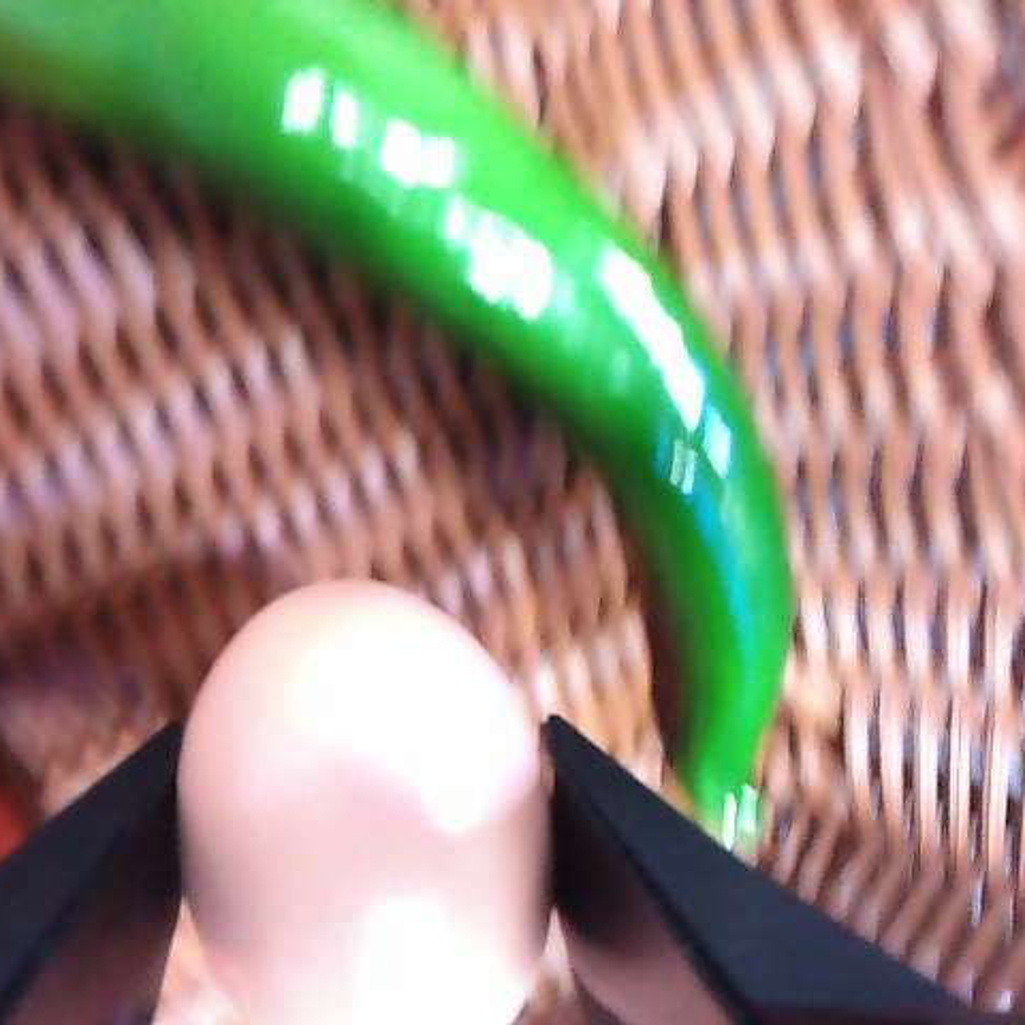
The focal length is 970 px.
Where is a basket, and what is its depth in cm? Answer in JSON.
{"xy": [146, 417], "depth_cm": 12.8}
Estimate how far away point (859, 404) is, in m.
0.121
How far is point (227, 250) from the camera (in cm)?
12.5
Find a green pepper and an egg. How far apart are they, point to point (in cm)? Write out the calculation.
Green pepper: pixel (321, 107), depth ≈ 9.4 cm
Egg: pixel (364, 801), depth ≈ 9.0 cm
Offset across the image ≈ 6.6 cm
Depth offset = 9.4 − 9.0 = 0.4 cm
Total distance = √(offset across the image² + depth offset²) = √(6.6² + 0.4²) = 6.6 cm
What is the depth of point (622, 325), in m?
0.106
